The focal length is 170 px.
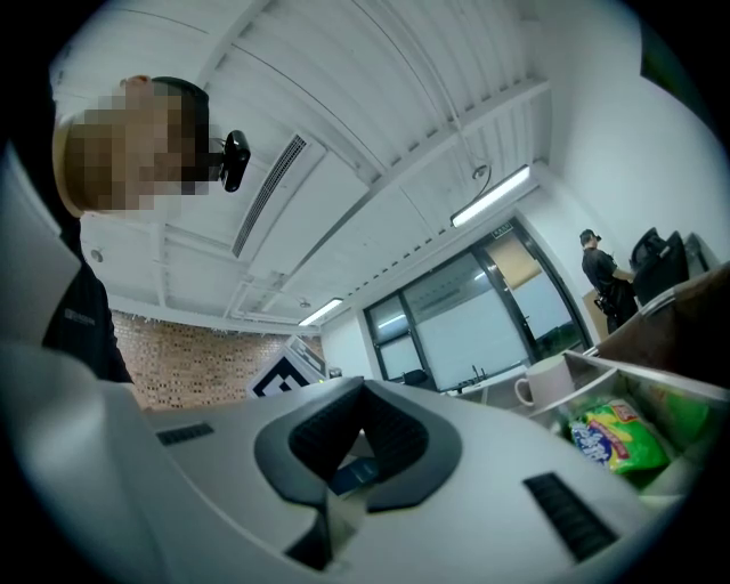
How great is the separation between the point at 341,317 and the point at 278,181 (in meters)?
3.192

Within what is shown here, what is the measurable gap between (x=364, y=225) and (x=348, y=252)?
543 mm

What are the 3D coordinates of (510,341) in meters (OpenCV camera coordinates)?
(2.281, 0.802, 2.165)

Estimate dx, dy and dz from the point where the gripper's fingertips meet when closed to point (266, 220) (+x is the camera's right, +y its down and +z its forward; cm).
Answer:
(-94.8, -73.0, 135.8)

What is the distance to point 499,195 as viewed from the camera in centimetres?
159.1

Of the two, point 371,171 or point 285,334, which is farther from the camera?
point 285,334

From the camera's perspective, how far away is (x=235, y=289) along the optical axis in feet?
8.220

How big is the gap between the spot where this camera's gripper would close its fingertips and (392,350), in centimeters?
345.2

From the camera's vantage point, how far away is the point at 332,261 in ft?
8.779

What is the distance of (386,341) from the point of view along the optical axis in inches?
135.38

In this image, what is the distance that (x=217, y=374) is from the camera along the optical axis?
2.447 m

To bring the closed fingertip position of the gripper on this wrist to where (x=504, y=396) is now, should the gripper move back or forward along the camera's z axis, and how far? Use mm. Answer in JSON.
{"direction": "forward", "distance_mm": 179}

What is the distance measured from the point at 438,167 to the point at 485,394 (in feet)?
7.425

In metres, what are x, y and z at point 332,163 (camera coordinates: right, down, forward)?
(-0.256, -1.002, 1.163)

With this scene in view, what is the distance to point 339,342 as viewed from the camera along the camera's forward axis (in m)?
3.852

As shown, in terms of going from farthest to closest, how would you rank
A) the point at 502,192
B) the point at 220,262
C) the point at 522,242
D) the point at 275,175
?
the point at 522,242 > the point at 220,262 > the point at 502,192 > the point at 275,175

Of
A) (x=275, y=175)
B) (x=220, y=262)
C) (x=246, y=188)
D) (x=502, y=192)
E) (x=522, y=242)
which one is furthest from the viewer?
(x=522, y=242)

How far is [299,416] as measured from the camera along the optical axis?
0.060 metres

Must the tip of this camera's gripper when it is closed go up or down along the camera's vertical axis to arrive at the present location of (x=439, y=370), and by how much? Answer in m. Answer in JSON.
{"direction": "down", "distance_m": 1.342}

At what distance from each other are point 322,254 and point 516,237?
3.216 metres

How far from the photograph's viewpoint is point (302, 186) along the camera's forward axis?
126.2cm

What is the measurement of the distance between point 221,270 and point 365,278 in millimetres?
2492

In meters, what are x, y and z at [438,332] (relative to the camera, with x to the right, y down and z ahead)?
(1.319, 0.754, 2.899)

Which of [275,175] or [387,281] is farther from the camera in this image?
[387,281]

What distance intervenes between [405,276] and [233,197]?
9.595ft

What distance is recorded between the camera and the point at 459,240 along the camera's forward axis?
2685mm

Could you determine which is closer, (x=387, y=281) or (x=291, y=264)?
(x=291, y=264)
